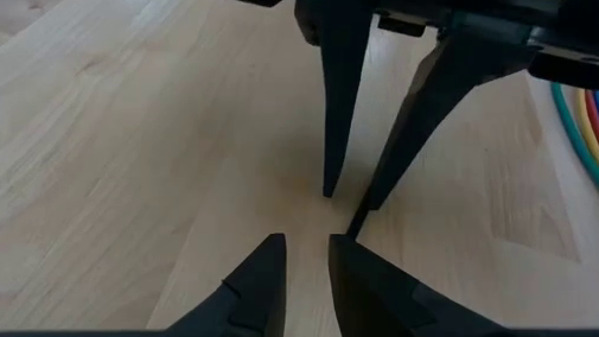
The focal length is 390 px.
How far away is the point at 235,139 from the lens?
18.3cm

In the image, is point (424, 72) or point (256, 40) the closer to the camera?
point (424, 72)

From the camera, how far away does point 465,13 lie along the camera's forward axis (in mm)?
143

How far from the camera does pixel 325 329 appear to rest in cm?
13.5

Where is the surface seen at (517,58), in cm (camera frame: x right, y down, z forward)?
(7.7, -3.8, 14.1)

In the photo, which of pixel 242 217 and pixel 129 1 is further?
pixel 129 1

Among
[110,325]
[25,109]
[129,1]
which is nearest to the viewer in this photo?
[110,325]

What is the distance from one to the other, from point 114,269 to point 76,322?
0.020 metres

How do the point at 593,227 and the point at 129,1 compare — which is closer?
the point at 593,227

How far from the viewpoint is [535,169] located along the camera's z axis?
0.722ft

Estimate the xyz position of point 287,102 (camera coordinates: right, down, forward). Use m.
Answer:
(-0.007, -0.035, 0.209)

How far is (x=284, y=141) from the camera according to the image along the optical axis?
190mm

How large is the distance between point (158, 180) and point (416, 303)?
0.122 meters

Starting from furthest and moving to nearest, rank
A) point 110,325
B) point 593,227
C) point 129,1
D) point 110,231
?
point 129,1 → point 593,227 → point 110,231 → point 110,325

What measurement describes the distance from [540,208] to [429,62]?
4.16 inches

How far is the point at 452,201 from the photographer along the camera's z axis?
190 millimetres

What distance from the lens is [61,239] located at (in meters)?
0.132

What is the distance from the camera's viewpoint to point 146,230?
14.2cm

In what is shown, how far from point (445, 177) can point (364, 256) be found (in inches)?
4.93

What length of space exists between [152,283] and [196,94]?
0.103 metres

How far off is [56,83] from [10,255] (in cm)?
9.2

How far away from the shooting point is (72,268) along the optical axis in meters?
0.127

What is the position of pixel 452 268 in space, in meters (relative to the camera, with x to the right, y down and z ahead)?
(0.064, 0.042, 0.164)
